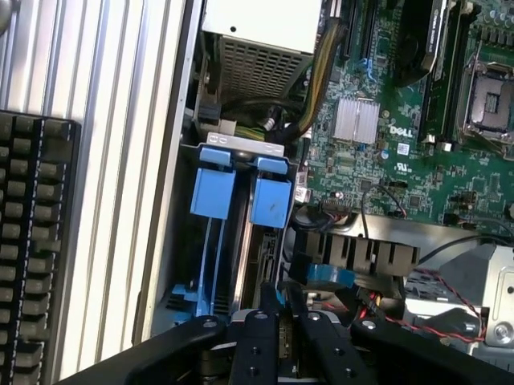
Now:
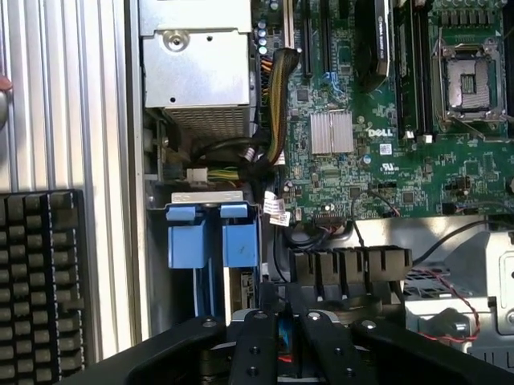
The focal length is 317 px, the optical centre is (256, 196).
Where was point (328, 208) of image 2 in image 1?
[338, 195]
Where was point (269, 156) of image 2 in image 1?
[300, 124]
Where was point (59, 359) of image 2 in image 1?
[21, 302]
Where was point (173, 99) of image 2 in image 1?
[233, 29]
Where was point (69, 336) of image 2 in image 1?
[38, 278]
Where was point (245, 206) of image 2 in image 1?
[284, 163]
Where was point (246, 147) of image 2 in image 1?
[267, 117]
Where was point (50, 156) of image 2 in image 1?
[51, 80]
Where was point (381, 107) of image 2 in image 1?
[407, 107]
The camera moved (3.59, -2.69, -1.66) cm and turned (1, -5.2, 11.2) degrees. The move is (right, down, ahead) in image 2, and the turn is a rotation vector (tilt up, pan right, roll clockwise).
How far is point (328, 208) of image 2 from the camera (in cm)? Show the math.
In image 1: (338, 195)
Lens distortion: small
Corrected for the turn = (338, 195) rotated by (-1, 5.2, -11.2) degrees = (368, 181)
Shift in x = 368 - 328 = 40 px
Pixels from centre = 368 - 256 = 112 px
Depth = (focal length * move right - pixels from centre * move ahead) / shift = (317 * 3.59 - 112 * (-1.66)) / 40 = (1138.03 - (-185.92)) / 40 = 1323.95 / 40 = 33.1 cm
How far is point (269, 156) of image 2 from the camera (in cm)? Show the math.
In image 1: (300, 124)
Lens distortion: small
Corrected for the turn = (300, 124) rotated by (-1, 5.2, -11.2) degrees = (315, 119)
Shift in x = 315 - 269 = 46 px
Pixels from centre = 315 - 256 = 59 px
Depth = (focal length * move right - pixels from centre * move ahead) / shift = (317 * 3.59 - 59 * (-1.66)) / 46 = (1138.03 - (-97.94)) / 46 = 1235.97 / 46 = 26.9 cm
